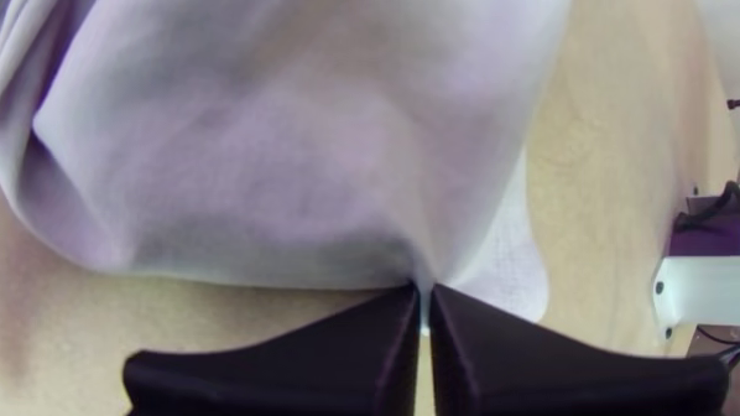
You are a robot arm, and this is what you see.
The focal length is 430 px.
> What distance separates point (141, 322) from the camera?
About 82 millimeters from the camera.
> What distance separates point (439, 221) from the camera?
About 118 millimeters from the camera.
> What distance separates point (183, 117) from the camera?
About 88 millimeters from the camera.
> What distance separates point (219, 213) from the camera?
About 90 millimeters from the camera.
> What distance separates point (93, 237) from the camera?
About 78 millimeters from the camera.
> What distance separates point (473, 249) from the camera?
About 127 millimeters from the camera.
